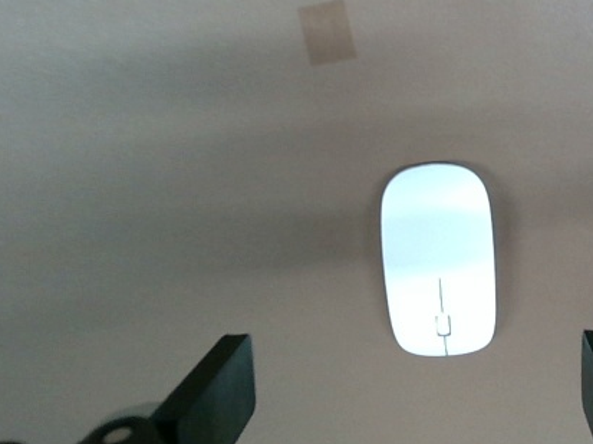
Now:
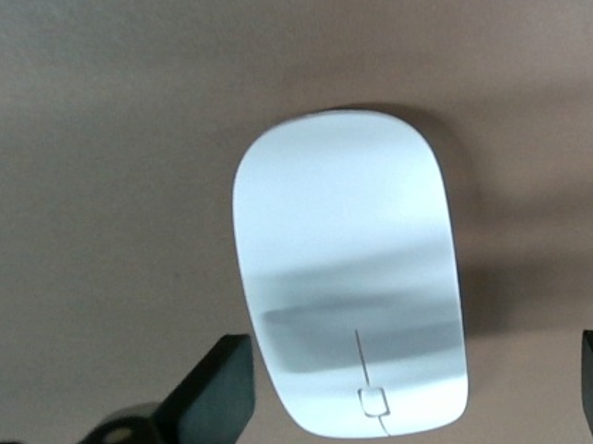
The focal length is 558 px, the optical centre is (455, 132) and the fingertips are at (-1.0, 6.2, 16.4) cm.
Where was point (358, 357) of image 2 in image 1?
[438, 294]
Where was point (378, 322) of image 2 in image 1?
[451, 276]
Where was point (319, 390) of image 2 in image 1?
[414, 315]
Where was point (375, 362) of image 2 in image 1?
[447, 299]
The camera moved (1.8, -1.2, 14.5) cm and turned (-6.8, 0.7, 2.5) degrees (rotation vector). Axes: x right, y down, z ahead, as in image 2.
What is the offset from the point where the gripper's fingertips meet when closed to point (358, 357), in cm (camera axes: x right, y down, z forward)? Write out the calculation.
In image 1: (438, 294)
Lens distortion: small
With the camera's turn undone = (438, 294) rotated by (6.8, -0.7, -2.5) degrees = (437, 225)
Shift in y = 225 - 357 = -132 px
Pixels from centre = 225 - 132 = 93 px
Depth = (focal length · move down - pixels from centre · move ahead) / shift = (558 · (-1.2) - 93 · 14.5) / (-132) = (-669.6 - 1348.5) / (-132) = -2018.1 / (-132) = 15.3 cm
Right of the camera = (x - centre x) · depth / focal length = (358 - 455) · 15.3 / 558 = -2.7 cm
Down from the camera = (y - centre y) · depth / focal length = (357 - 132) · 15.3 / 558 = 6.2 cm
From the fingertips = (right, down, depth) - fingertips = (-2.7, 6.2, 15.3) - (-1.0, 6.2, 16.4) = (-1.7, 0.0, -1.1) cm
Between the fingers? yes
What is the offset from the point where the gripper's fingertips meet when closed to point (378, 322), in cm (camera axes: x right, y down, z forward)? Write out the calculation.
In image 1: (451, 276)
Lens distortion: small
With the camera's turn undone = (451, 276) rotated by (6.8, -0.7, -2.5) degrees = (449, 207)
Shift in y = 207 - 322 = -115 px
Pixels from centre = 207 - 132 = 75 px
Depth = (focal length · move down - pixels from centre · move ahead) / shift = (558 · (-1.2) - 75 · 14.5) / (-115) = (-669.6 - 1087.5) / (-115) = -1757.1 / (-115) = 15.3 cm
Right of the camera = (x - centre x) · depth / focal length = (378 - 455) · 15.3 / 558 = -2.1 cm
Down from the camera = (y - centre y) · depth / focal length = (322 - 132) · 15.3 / 558 = 5.2 cm
From the fingertips = (right, down, depth) - fingertips = (-2.1, 5.2, 15.3) - (-1.0, 6.2, 16.4) = (-1.1, -1.0, -1.1) cm
Between the fingers? maybe
